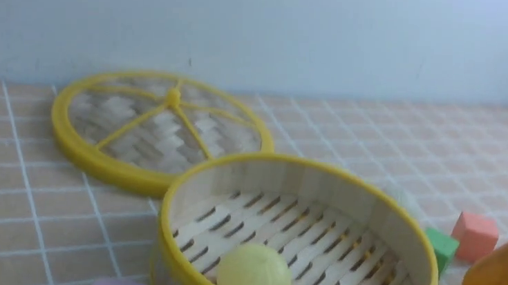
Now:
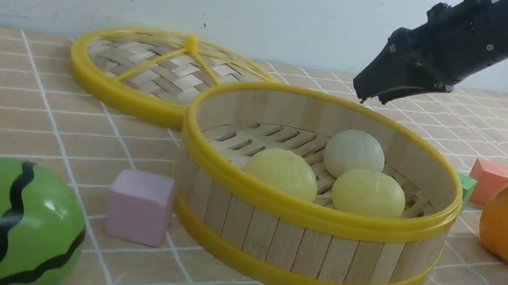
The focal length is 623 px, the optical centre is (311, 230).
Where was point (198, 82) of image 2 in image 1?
[180, 143]
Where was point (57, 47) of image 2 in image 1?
[39, 103]
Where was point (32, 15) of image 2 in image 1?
[13, 67]
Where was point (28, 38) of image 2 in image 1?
[10, 94]
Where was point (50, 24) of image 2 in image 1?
[32, 75]
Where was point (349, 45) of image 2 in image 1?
[340, 72]
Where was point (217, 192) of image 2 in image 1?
out of view
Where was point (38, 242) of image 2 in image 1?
out of view
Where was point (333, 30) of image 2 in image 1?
[323, 58]
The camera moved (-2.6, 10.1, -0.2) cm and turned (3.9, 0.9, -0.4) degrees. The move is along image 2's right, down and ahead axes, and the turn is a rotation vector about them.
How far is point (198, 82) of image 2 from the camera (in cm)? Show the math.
Match in image 1: (180, 143)
Lens distortion: small
Without the rotation = (180, 143) rotated by (-3.9, -0.9, 0.4) degrees = (171, 185)
Shift in y = 185 − 82 = 103 px
Pixels from centre = 185 − 230 = -45 px
Depth = (focal length × move down − pixels from centre × move ahead) ÷ shift = (623 × 10.1 − (-45) × (-0.2)) ÷ 103 = (6292.3 − 9) ÷ 103 = 6283.3 ÷ 103 = 61.0 cm
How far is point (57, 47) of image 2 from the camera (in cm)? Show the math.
Match in image 1: (39, 103)
Lens distortion: small
Without the rotation = (39, 103) rotated by (-3.9, -0.9, 0.4) degrees = (31, 144)
Shift in y = 144 − 47 = 97 px
Pixels from centre = 144 − 230 = -86 px
Depth = (focal length × move down − pixels from centre × move ahead) ÷ shift = (623 × 10.1 − (-86) × (-0.2)) ÷ 97 = (6292.3 − 17.2) ÷ 97 = 6275.1 ÷ 97 = 64.7 cm
